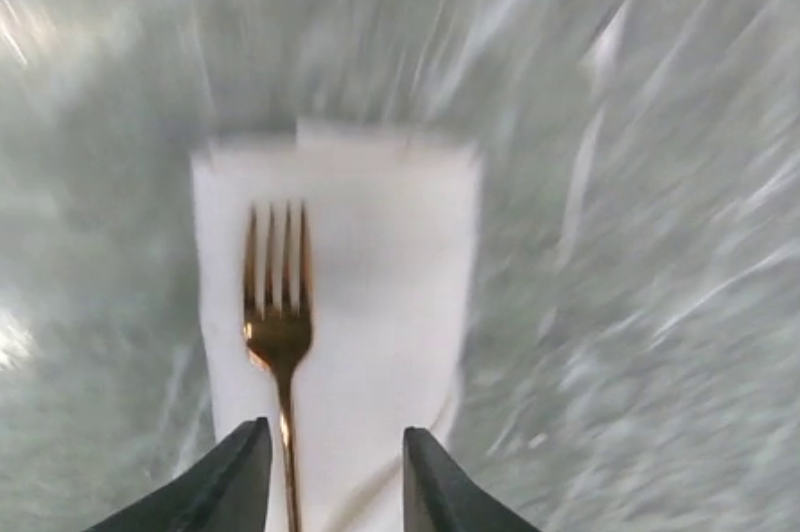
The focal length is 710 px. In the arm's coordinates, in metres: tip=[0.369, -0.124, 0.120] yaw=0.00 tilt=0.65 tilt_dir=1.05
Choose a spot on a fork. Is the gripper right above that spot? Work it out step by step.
Fork: at (280, 323)
Spot straight below the gripper: (247, 319)
Gap right in the picture ≈ 0.011 m
Gap up in the picture ≈ -0.001 m
Picture right, in the arm's axes = (cos(yaw), sin(yaw)) = (cos(0.00), sin(0.00)) = (1.000, 0.000)
Picture up, in the arm's axes = (-sin(yaw), cos(yaw)) = (0.000, 1.000)
Move = gap right * picture right + gap up * picture up = 0.011 * (1.000, 0.000) + (-0.001) * (0.000, 1.000) = (0.011, -0.001) m
Target = tip + move = (0.369, -0.124) + (0.011, -0.001) = (0.380, -0.125) m
Length of the move = sqrt(0.011^2 + (-0.001)^2) = 0.011 m
Lined up (within 0.02 m)? 0.011 < 0.02, so yes
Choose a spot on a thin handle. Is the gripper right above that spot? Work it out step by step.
Thin handle: at (284, 380)
Spot straight below the gripper: (247, 319)
Gap right in the picture ≈ 0.011 m
Gap up in the picture ≈ -0.022 m
Picture right, in the arm's axes = (cos(yaw), sin(yaw)) = (cos(0.00), sin(0.00)) = (1.000, 0.000)
Picture up, in the arm's axes = (-sin(yaw), cos(yaw)) = (0.000, 1.000)
Move = gap right * picture right + gap up * picture up = 0.011 * (1.000, 0.000) + (-0.022) * (0.000, 1.000) = (0.011, -0.022) m
Target = tip + move = (0.369, -0.124) + (0.011, -0.022) = (0.380, -0.146) m
Length of the move = sqrt(0.011^2 + (-0.022)^2) = 0.025 m
Lined up (within 0.02 m)? 0.025 >= 0.02, so no
